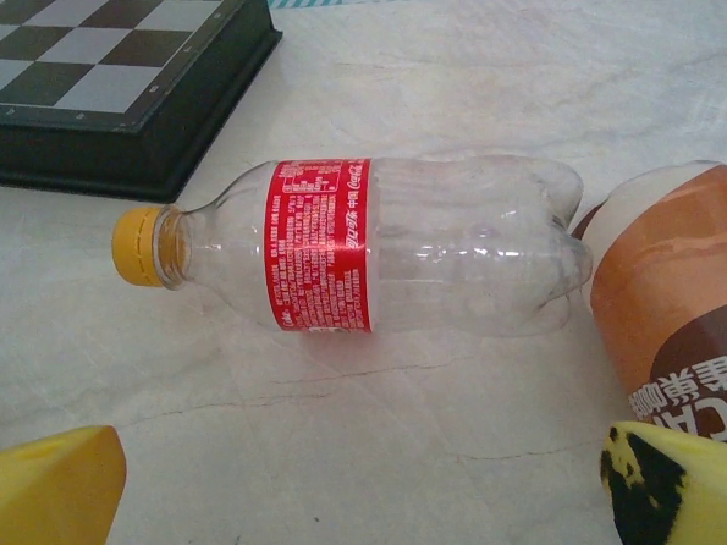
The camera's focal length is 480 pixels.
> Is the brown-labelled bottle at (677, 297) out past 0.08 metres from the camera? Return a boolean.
True
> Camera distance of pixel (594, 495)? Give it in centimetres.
I'd say 14.6 centimetres.
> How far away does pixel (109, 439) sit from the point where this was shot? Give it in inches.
Pixel (109, 439) sits about 3.5 inches away.
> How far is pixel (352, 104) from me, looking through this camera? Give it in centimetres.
The depth is 28.5 centimetres.
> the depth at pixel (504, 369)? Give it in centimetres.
Somewhere near 17.3 centimetres.
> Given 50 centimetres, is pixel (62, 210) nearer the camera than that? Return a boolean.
True
